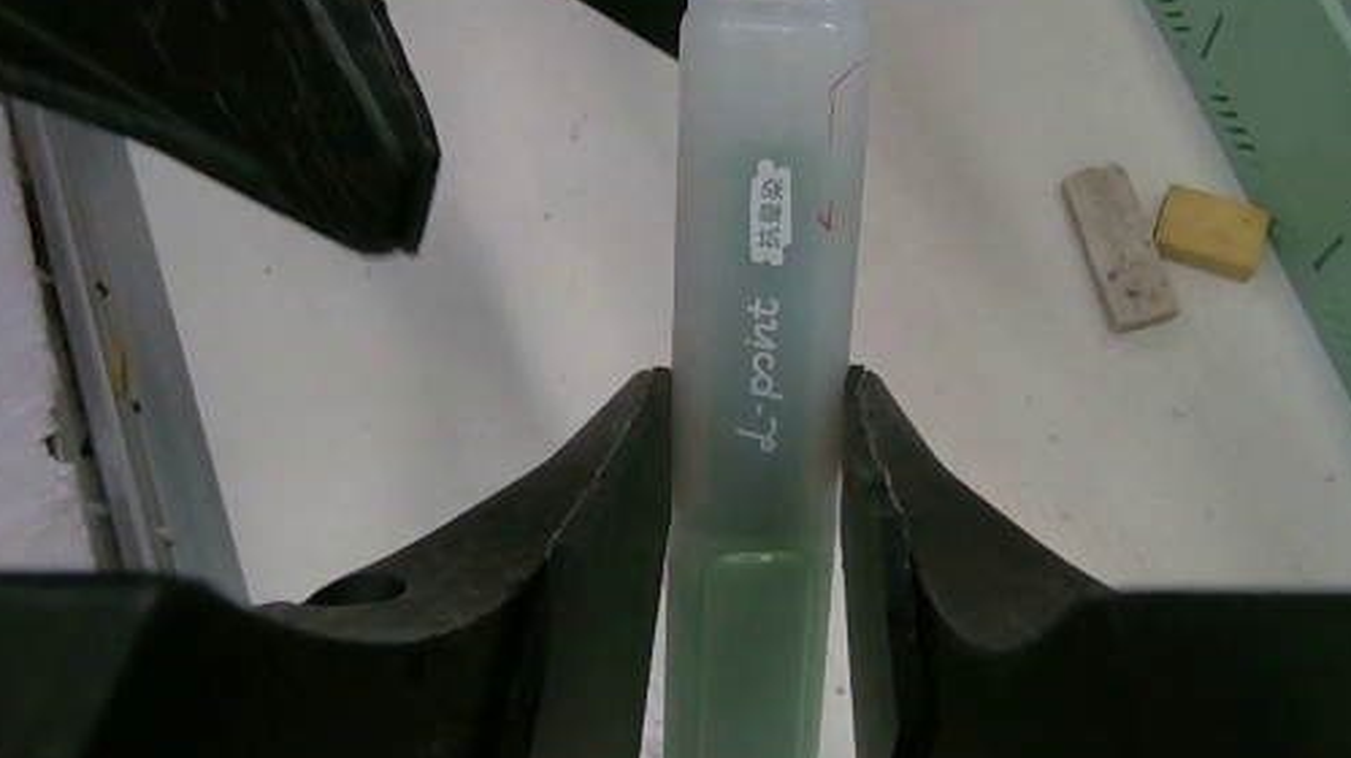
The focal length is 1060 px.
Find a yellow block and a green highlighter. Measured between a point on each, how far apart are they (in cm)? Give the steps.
Yellow block: pixel (1203, 231), depth ≈ 33.4 cm
Green highlighter: pixel (778, 50), depth ≈ 12.4 cm
Difference across the image ≈ 12.9 cm
Depth difference = 33.4 - 12.4 = 21.0 cm
Distance = sqrt(difference across the image^2 + depth difference^2) = sqrt(12.9^2 + 21.0^2) = 24.6 cm
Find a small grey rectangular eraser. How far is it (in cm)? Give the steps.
Position in the image: (1124, 263)
Edges: (1092, 169), (1147, 322)
Span in the image = sqrt((1147 - 1092)^2 + (322 - 169)^2) = 163 px
Actual span ≈ 5.4 cm
Depth = focal length * actual span / span in the image = 1060 * 5.4 / 163 = 35.1 cm
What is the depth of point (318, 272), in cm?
37.2
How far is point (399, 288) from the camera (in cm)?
36.7
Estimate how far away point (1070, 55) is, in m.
0.38
